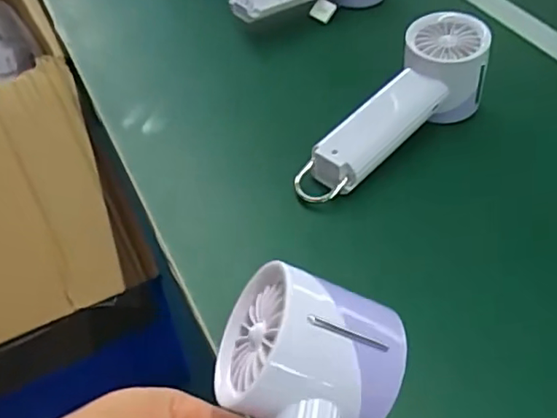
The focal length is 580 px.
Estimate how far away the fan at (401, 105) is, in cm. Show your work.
Edges: (469, 14), (319, 205)
Physical span ≈ 18.3 cm
Span in pixels = √((469 - 319)² + (205 - 14)²) = 243 px
Distance from the camera = focal length × physical span / span in pixels = 580 × 18.3 / 243 = 43.7 cm
